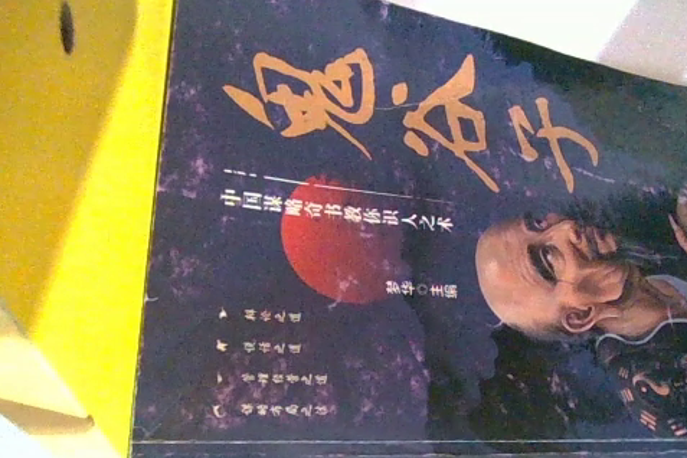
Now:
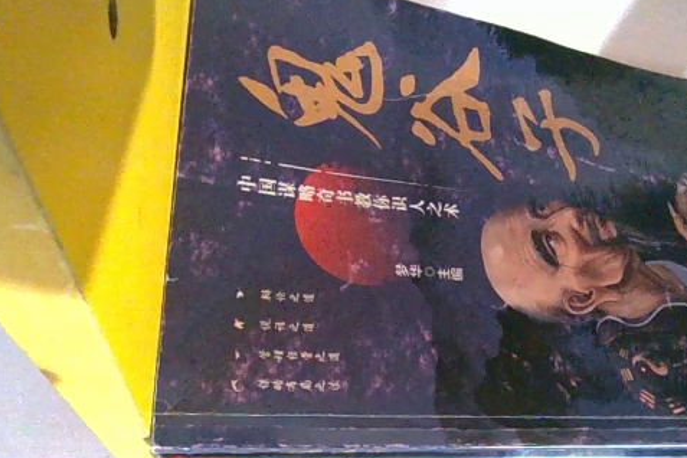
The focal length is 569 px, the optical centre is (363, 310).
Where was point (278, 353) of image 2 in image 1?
[263, 376]
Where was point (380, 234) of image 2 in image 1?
[371, 249]
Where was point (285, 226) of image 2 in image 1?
[271, 242]
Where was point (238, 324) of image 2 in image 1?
[221, 346]
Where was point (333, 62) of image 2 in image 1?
[322, 70]
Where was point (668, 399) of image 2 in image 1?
[670, 420]
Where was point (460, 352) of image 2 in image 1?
[453, 373]
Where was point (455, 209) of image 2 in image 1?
[449, 223]
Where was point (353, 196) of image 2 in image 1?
[342, 210]
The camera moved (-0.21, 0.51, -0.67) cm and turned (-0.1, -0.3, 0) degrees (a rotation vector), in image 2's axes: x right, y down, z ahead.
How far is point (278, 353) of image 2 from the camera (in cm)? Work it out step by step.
In image 1: (263, 376)
Lens distortion: small
With the camera's turn undone = (263, 376) rotated by (0.1, 0.3, 0) degrees = (266, 375)
Disparity in y = 375 − 353 = 22 px
Pixels from centre = 375 − 310 = 65 px
Depth = (focal length × move down − pixels from centre × move ahead) / disparity = (569 × 0.51 − 65 × (-0.67)) / 22 = (290.19 − (-43.55)) / 22 = 333.74 / 22 = 15.2 cm
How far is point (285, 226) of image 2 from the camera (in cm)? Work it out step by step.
In image 1: (271, 242)
Lens distortion: small
With the camera's turn undone = (271, 242) rotated by (0.1, 0.3, 0) degrees = (274, 241)
Disparity in y = 241 − 226 = 15 px
Pixels from centre = 241 − 310 = -69 px
Depth = (focal length × move down − pixels from centre × move ahead) / disparity = (569 × 0.51 − (-69) × (-0.67)) / 15 = (290.19 − 46.23) / 15 = 243.96 / 15 = 16.3 cm
